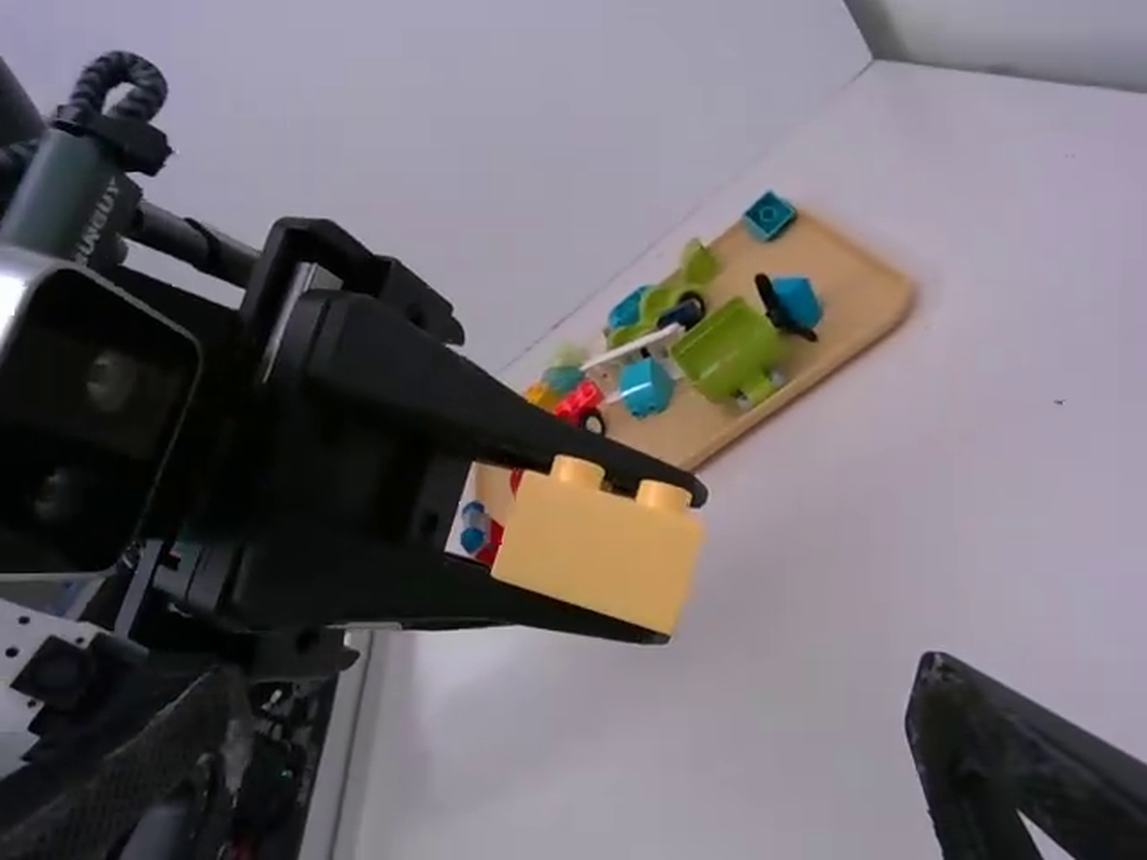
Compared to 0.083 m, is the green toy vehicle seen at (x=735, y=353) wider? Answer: No.
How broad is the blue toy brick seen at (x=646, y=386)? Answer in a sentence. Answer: From the image, the width of the blue toy brick seen at (x=646, y=386) is estimated at 0.040 m.
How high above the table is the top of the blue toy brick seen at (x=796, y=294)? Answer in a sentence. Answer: The top of the blue toy brick seen at (x=796, y=294) is 0.036 m above the table.
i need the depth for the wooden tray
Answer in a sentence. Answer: The wooden tray lies at roughly 0.471 m from the camera.
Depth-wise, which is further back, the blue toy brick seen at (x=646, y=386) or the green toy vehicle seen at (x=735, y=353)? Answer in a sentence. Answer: For the blue toy brick seen at (x=646, y=386) versus the green toy vehicle seen at (x=735, y=353), the deeper object is the blue toy brick.
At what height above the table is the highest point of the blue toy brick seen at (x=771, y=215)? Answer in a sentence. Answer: Measured up from the table, the highest point of the blue toy brick seen at (x=771, y=215) is at 0.025 m.
